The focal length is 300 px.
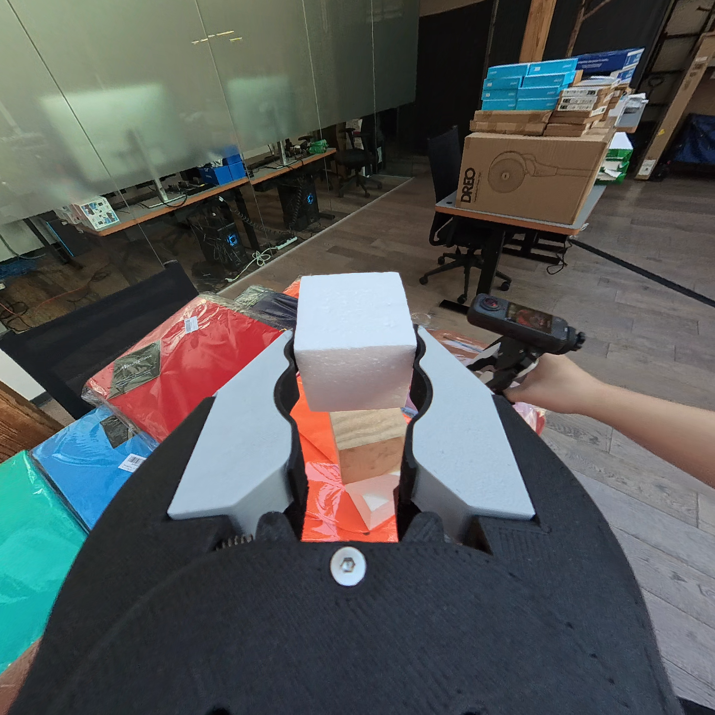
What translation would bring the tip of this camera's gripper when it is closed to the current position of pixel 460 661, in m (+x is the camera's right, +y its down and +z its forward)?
(0.015, 0.055, -0.112)

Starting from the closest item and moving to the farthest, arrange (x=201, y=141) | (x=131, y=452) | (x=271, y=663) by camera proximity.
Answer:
1. (x=271, y=663)
2. (x=131, y=452)
3. (x=201, y=141)

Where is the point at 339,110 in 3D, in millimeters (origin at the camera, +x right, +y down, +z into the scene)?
(-179, -2490, 3028)

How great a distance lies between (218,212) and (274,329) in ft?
8.535

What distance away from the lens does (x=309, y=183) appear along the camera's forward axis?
11.082 feet

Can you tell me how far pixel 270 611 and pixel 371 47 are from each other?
4371 mm

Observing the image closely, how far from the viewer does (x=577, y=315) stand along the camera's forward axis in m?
2.064

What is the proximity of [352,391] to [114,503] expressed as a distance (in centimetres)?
8.9

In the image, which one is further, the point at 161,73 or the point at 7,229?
the point at 7,229

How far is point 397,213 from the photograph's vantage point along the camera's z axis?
143.43 inches

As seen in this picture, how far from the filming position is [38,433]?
84.2 centimetres

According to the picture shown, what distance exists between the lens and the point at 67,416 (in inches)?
71.18

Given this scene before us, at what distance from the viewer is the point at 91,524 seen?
1.362 ft

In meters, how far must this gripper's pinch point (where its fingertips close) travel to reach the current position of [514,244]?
3.256

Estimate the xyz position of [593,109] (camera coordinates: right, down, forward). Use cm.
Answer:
(98.0, -102.9, 124.4)

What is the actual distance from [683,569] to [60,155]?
11.140 ft

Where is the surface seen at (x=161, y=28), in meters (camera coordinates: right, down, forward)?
(-1.156, -1.939, 1.766)

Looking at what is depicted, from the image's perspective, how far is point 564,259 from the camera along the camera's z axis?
2.615 m

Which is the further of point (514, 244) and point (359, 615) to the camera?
point (514, 244)

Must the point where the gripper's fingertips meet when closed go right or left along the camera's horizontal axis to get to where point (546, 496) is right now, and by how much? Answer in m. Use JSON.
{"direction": "right", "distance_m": 0.041}

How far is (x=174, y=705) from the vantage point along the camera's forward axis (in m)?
0.038

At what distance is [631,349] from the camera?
71.24 inches

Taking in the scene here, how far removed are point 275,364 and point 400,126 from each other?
5.158 metres

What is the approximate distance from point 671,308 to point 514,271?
102.7 cm

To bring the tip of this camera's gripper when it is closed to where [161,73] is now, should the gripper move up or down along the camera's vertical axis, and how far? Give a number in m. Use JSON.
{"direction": "up", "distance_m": 1.734}

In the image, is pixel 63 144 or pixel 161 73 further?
pixel 161 73

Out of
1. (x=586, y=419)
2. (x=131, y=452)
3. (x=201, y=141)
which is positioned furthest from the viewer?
(x=201, y=141)
